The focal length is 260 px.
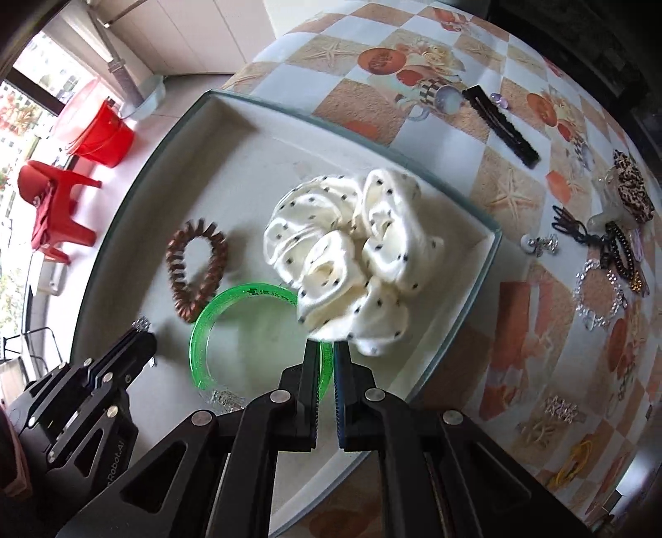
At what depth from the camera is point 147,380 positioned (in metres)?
0.15

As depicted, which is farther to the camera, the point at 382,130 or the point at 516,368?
the point at 382,130

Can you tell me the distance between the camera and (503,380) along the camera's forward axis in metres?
0.13

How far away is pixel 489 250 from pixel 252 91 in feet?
0.70

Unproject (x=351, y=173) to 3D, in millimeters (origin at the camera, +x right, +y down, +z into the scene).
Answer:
(16, -68, 147)

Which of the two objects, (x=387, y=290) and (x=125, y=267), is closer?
(x=387, y=290)

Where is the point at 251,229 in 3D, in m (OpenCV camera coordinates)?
(-0.044, -0.033, 0.150)

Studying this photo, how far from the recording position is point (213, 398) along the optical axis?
12.7cm

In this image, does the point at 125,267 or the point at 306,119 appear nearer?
the point at 306,119

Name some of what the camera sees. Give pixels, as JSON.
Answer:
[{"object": "clear crystal bracelet", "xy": [600, 296]}, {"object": "green bangle", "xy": [199, 344]}, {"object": "leopard-print hair clip", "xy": [633, 190]}]

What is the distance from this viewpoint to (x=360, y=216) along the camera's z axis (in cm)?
10.5

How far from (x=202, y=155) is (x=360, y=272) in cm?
15.5

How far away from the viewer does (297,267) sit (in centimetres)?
11.5

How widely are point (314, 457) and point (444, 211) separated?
166mm

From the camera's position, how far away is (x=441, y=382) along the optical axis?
5.30 inches

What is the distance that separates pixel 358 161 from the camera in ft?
0.44

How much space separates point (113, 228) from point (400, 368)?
0.21 metres

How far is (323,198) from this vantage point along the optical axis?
0.395ft
